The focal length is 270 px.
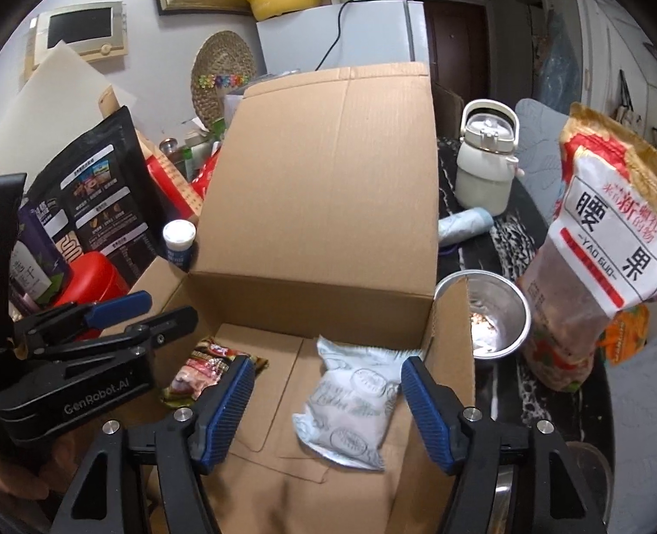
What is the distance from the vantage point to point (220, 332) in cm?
29.1

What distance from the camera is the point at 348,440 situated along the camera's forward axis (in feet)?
0.545

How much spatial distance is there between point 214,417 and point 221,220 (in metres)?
0.212

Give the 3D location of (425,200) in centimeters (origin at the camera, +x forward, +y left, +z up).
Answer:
(19.8, -7.6, 5.3)

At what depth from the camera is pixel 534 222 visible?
1.225 ft

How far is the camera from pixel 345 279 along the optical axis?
20.6 cm

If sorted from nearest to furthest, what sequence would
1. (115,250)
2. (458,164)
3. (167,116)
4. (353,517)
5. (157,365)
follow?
(353,517) < (157,365) < (115,250) < (458,164) < (167,116)

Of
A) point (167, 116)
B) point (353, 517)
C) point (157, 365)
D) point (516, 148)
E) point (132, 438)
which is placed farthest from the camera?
point (167, 116)

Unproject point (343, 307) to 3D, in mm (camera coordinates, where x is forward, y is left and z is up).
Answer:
(221, -13, -33)

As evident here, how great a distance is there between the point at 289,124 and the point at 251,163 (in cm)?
5.7

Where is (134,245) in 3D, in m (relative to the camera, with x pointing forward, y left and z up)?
(0.254, 0.226, 0.030)

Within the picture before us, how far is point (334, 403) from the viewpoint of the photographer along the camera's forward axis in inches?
7.19

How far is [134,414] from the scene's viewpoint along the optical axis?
17.0cm

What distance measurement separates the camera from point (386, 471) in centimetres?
16.6

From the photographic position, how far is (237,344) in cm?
27.7

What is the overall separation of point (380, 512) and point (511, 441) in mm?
159

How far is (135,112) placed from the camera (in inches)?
15.03

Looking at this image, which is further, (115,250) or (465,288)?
(115,250)

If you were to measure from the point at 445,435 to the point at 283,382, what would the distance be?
0.655ft

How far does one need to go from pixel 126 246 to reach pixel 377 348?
0.991 feet

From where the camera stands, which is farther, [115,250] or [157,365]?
[115,250]

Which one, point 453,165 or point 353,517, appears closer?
point 353,517

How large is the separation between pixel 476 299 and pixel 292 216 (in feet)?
0.675
